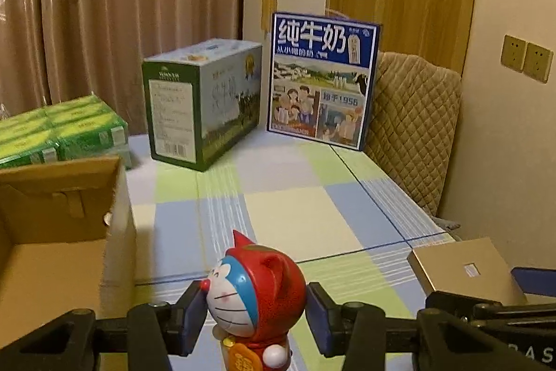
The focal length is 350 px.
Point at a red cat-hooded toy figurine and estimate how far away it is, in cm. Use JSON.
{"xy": [255, 289], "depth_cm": 13.2}
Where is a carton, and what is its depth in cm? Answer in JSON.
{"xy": [27, 249], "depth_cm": 44.2}
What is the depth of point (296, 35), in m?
0.674
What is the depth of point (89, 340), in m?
0.078
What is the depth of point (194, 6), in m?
1.349
